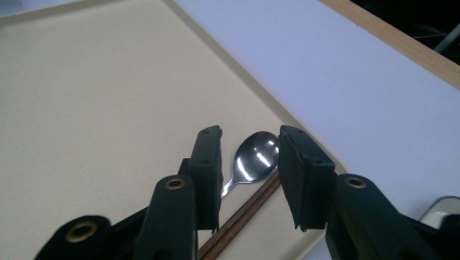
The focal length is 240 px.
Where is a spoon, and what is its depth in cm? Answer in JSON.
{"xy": [256, 155], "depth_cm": 19.7}
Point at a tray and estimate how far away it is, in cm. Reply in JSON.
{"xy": [120, 79], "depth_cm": 24.8}
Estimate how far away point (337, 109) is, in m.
0.26
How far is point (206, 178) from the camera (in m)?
0.07
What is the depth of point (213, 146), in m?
0.09
